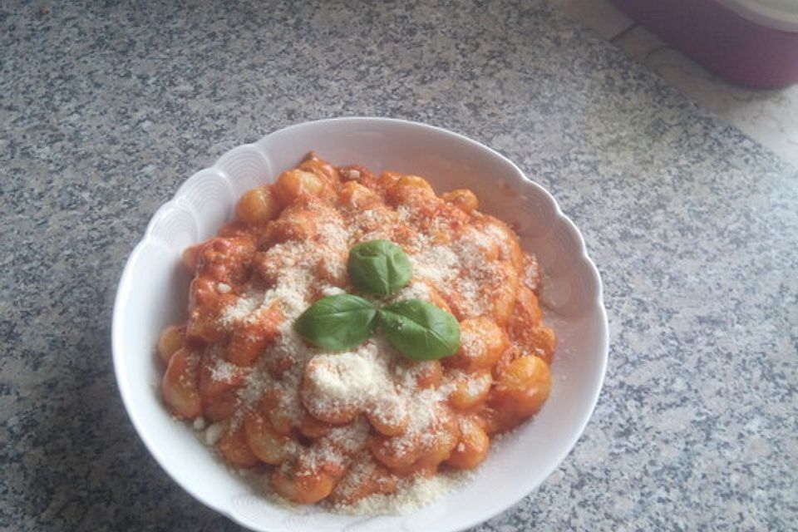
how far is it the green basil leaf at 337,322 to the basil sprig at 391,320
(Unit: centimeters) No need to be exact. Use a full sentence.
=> The real-world distance between the green basil leaf at 337,322 and the basil sprig at 391,320 is approximately 2 cm.
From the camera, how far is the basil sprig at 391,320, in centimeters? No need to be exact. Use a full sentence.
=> Measured from the camera, the basil sprig at 391,320 is 49 cm away.
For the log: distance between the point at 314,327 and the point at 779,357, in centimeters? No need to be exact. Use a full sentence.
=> The segment joining the point at 314,327 and the point at 779,357 has a length of 25 cm.
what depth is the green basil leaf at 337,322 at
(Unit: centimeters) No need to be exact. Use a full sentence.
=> The green basil leaf at 337,322 lies at roughly 48 cm from the camera.
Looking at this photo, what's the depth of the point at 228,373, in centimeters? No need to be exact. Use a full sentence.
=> The distance between the camera and the point at 228,373 comes out to 49 cm.
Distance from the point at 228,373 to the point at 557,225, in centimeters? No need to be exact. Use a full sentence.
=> The Euclidean distance from the point at 557,225 to the point at 228,373 measures 18 cm.
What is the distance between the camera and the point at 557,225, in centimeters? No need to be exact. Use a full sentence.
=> The depth of the point at 557,225 is 57 cm.
